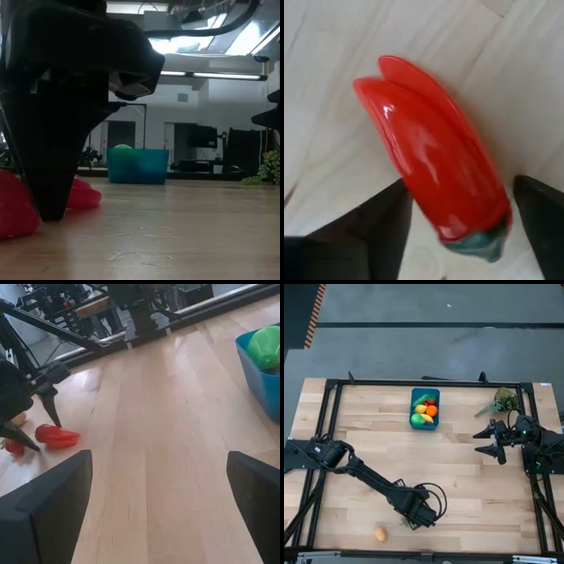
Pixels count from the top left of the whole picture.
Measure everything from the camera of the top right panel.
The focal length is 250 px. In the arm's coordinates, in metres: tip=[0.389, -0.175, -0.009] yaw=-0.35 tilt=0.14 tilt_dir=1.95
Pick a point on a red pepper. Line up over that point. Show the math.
Red pepper: at (434, 163)
Spot straight below the gripper: (459, 186)
Gap right in the image: about -0.008 m
Gap up in the image: about 0.018 m
Image right, in the arm's axes = (cos(yaw), sin(yaw)) = (cos(-0.35), sin(-0.35)) = (0.939, -0.343)
Image up, in the arm's axes = (-sin(yaw), cos(yaw)) = (0.343, 0.939)
Move = gap right * image right + gap up * image up = -0.008 * (0.939, -0.343) + 0.018 * (0.343, 0.939) = (-0.001, 0.020) m
New position = tip + move = (0.389, -0.175) + (-0.001, 0.020) = (0.388, -0.155) m
Length of the move = sqrt((-0.001)^2 + 0.020^2) = 0.02002 m
Lined up before the move (within 0.02 m)? 0.02002 >= 0.02, so no
